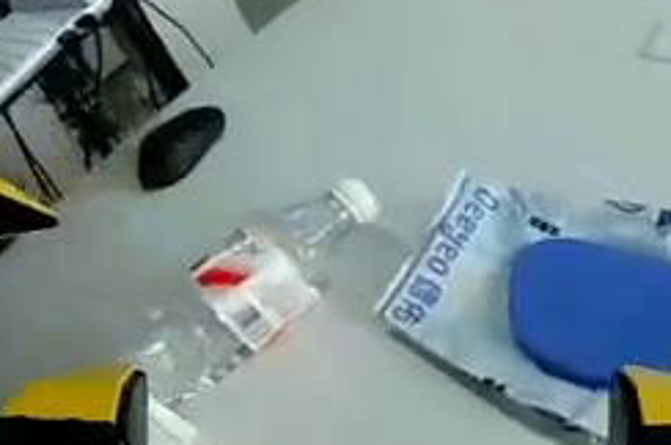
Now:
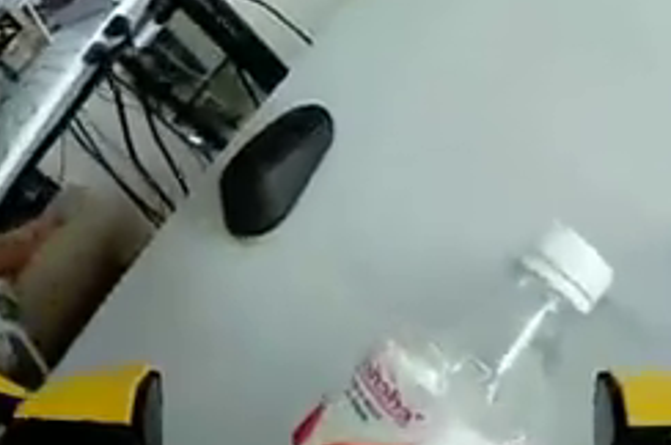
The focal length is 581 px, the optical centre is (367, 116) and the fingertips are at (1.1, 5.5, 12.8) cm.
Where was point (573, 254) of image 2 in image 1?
[358, 192]
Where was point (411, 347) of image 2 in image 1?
[259, 230]
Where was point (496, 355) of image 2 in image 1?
[309, 235]
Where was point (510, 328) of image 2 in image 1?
[317, 220]
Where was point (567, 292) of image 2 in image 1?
[353, 211]
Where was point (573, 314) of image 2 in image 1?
[354, 223]
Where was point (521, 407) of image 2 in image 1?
[319, 268]
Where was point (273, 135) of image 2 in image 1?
[177, 124]
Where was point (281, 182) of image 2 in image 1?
[184, 153]
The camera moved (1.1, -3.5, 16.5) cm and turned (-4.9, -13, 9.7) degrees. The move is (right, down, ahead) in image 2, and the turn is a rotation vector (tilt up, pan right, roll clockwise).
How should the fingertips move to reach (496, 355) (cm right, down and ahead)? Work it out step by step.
Match in image 1: (309, 235)
Lens distortion: too large to triangulate
Depth ≈ 15.8 cm
Right of the camera ≈ 3.8 cm
Down from the camera ≈ 7.1 cm
From the fingertips = (right, down, depth) - fingertips = (3.8, 7.1, 15.8) - (1.1, 5.5, 12.8) = (2.7, 1.6, 3.0) cm
Between the fingers? no
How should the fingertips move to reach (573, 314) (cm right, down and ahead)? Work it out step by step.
Match in image 1: (354, 223)
Lens distortion: too large to triangulate
Depth ≈ 17.1 cm
Right of the camera ≈ 6.6 cm
Down from the camera ≈ 6.4 cm
From the fingertips = (right, down, depth) - fingertips = (6.6, 6.4, 17.1) - (1.1, 5.5, 12.8) = (5.5, 0.9, 4.3) cm
Between the fingers? no
